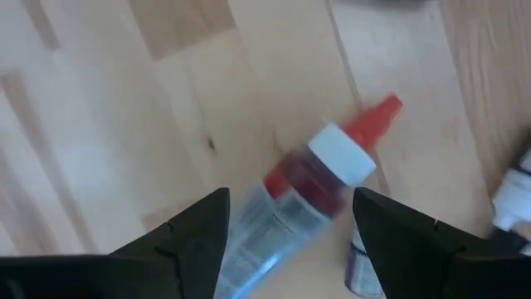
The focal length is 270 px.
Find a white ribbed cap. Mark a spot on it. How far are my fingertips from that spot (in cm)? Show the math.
Where the fingertips would meet: pixel (292, 197), depth ≈ 10.9 cm
White ribbed cap: pixel (336, 149), depth ≈ 10.5 cm
Forward = object depth - fingertip depth = 10.5 - 10.9 = -0.4 cm
Right of the fingertips ≈ 1.7 cm
Down from the fingertips ≈ -1.9 cm
Distance = √(forward² + right² + down²) = √((-0.4)² + 1.7² + (-1.9)²) = 2.6 cm
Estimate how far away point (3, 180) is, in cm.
15.8
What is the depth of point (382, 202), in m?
0.088
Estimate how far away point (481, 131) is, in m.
0.125
